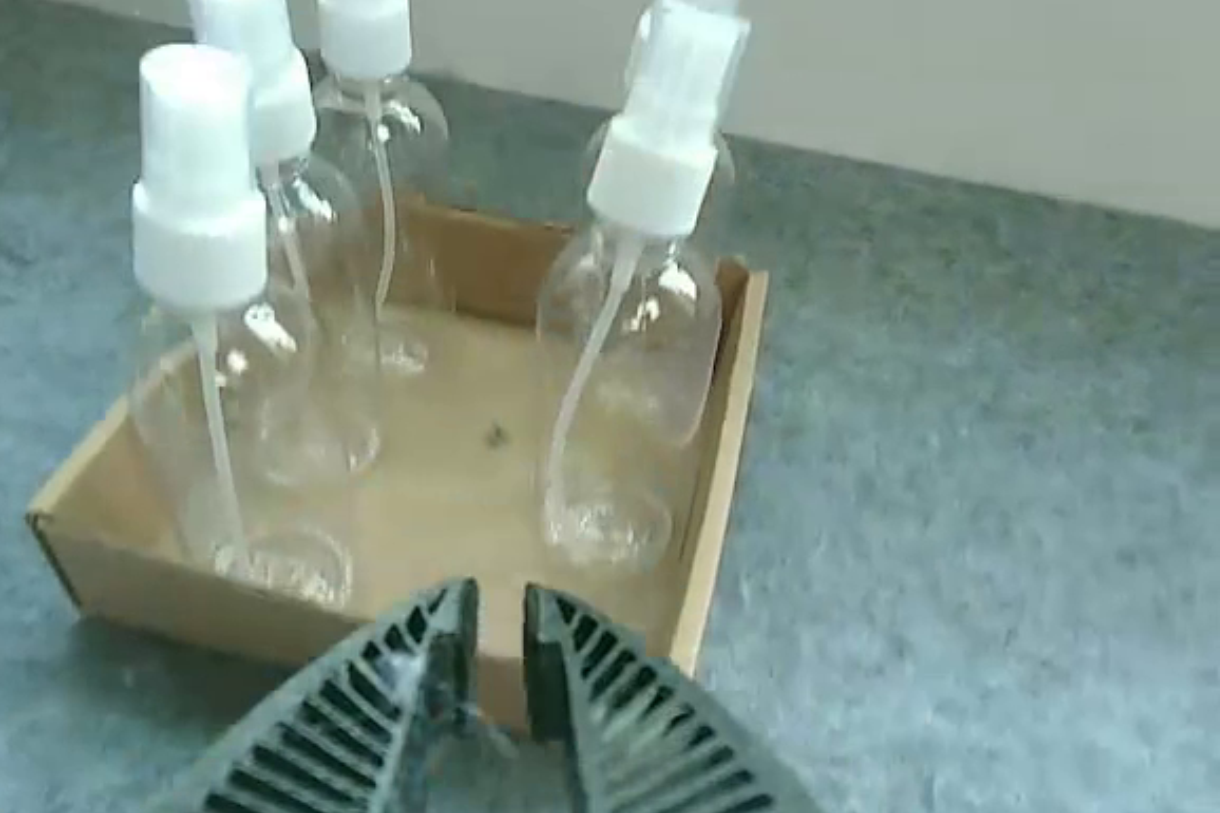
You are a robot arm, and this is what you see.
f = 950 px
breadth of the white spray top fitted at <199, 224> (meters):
0.02
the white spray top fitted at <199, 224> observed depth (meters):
0.16
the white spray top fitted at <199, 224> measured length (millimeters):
44
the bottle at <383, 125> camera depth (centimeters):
25
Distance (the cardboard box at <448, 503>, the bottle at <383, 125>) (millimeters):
104
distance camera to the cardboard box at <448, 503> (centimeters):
27
